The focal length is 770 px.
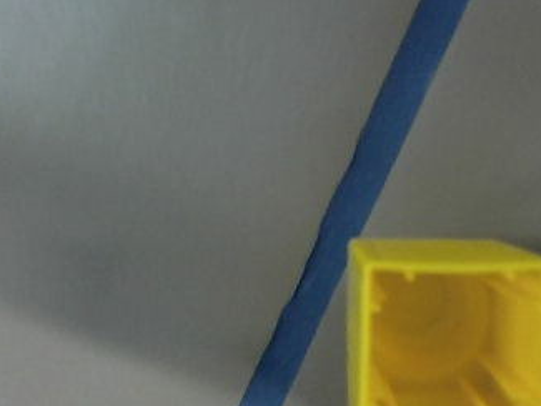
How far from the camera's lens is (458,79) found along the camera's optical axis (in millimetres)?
179

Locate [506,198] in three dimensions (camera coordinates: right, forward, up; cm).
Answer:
(5.6, 18.1, 0.1)

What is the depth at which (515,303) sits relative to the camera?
0.163 meters

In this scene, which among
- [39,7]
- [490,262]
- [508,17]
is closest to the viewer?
[490,262]

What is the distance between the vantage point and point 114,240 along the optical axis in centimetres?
20.1

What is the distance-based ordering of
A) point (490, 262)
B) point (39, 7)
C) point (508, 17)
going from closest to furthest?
point (490, 262), point (508, 17), point (39, 7)

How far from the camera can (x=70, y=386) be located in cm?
20.9

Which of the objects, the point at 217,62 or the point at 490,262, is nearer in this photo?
the point at 490,262

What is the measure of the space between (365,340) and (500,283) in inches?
1.64

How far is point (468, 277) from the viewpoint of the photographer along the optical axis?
18.3 centimetres

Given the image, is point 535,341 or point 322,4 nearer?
point 535,341

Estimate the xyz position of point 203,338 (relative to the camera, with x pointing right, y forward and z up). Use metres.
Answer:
(-0.017, 0.200, -0.035)

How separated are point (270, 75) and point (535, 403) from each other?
9.5cm

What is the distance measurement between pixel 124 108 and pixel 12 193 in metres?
0.038

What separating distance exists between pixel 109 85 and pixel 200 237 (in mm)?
44

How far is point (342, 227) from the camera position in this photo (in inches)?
7.44

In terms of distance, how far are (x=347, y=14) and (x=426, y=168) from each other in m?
0.042

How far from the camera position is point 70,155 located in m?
0.200

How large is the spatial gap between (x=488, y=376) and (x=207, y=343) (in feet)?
0.232

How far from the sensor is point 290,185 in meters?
0.190

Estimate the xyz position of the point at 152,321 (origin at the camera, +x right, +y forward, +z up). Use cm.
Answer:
(-3.0, 20.2, -3.1)

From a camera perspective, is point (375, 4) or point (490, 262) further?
point (375, 4)

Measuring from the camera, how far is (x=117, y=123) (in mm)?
196
